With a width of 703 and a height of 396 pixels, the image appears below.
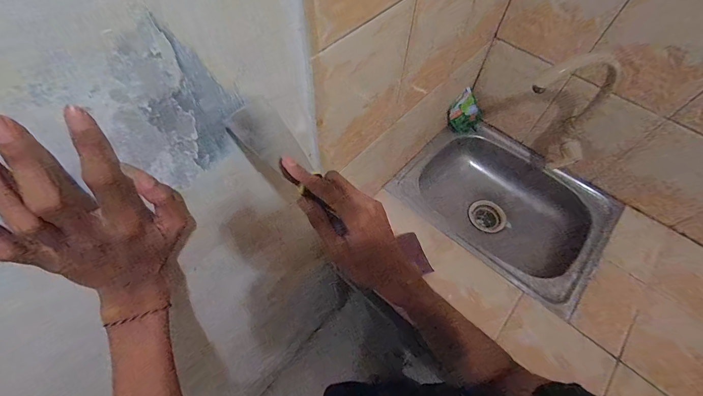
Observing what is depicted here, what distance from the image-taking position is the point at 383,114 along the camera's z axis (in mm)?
559

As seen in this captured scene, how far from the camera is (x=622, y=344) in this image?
2.021ft

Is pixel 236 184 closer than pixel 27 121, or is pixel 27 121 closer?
pixel 27 121

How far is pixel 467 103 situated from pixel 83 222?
0.885m

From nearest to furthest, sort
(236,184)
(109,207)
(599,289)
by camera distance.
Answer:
(109,207), (236,184), (599,289)

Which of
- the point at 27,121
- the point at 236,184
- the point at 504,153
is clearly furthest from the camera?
the point at 504,153

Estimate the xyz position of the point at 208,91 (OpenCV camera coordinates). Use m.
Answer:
(-0.124, -0.093, 0.274)

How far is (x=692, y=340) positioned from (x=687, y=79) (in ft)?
1.738

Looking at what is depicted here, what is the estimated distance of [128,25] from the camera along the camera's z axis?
0.661 ft

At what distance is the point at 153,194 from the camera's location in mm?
266

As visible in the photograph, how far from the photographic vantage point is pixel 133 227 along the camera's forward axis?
0.854ft

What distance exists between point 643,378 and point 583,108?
0.570 meters

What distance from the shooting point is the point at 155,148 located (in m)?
0.270

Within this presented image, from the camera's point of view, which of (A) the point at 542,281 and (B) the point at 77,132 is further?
(A) the point at 542,281

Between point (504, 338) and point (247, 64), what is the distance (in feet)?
2.217

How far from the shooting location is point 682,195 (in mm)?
713

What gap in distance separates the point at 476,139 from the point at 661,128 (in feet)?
1.292

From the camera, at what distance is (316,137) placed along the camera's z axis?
0.439 m

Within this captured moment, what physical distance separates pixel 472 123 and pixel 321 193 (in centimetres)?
75.3

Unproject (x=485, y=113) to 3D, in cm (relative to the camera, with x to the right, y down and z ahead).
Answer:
(38.9, -24.5, 91.4)

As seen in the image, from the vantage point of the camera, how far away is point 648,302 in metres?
0.677

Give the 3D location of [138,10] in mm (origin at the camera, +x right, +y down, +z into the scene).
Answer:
(-136, -119, 201)

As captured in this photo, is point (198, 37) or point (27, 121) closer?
point (27, 121)
